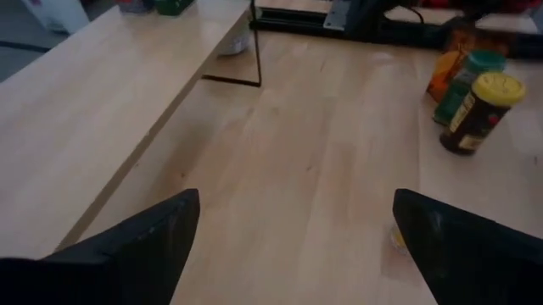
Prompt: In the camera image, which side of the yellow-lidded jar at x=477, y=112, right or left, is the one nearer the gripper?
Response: left

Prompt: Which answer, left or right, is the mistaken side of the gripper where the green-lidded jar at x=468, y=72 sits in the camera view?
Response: left

